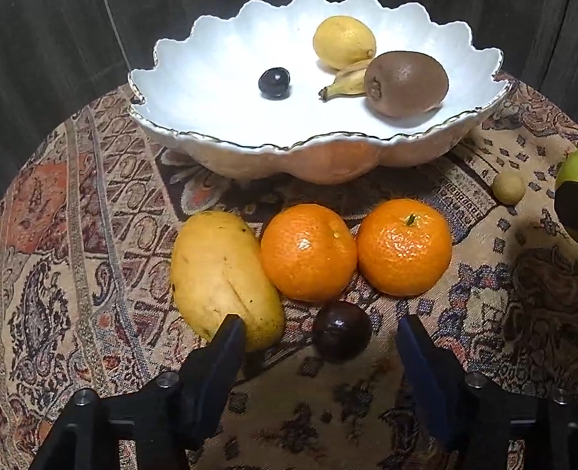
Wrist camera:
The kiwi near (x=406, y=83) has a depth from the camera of 18 cm.
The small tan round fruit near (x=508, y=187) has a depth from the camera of 16 cm.
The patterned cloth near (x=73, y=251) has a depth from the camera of 19 cm.
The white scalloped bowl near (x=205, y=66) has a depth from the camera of 25 cm.
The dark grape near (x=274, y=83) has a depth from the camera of 23 cm.
